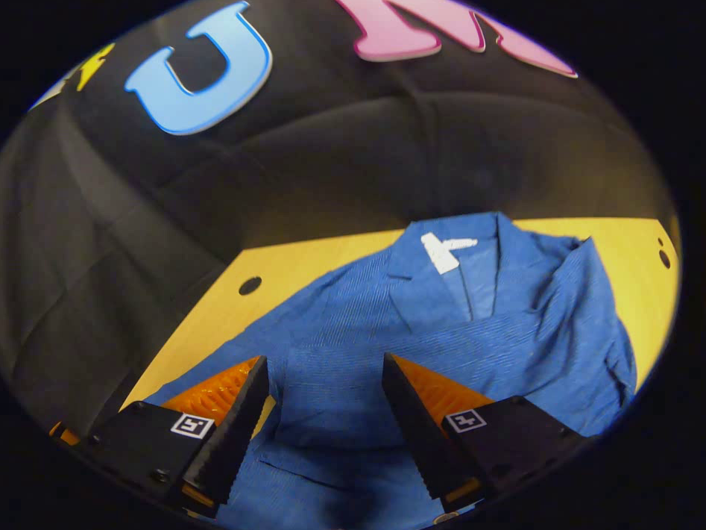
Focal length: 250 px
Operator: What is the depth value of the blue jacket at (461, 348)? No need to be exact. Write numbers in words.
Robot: Nineteen centimetres
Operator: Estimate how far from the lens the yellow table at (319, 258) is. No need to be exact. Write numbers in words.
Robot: Forty centimetres
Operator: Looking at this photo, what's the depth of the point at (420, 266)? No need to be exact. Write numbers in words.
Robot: Thirty-one centimetres
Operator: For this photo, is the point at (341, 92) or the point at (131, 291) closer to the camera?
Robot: The point at (341, 92)
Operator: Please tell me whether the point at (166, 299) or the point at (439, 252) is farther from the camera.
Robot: The point at (166, 299)
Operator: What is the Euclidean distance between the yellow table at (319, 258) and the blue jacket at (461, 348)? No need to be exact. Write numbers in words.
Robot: Twenty-eight centimetres
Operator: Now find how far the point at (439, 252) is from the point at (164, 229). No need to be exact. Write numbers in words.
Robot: Fifty-eight centimetres
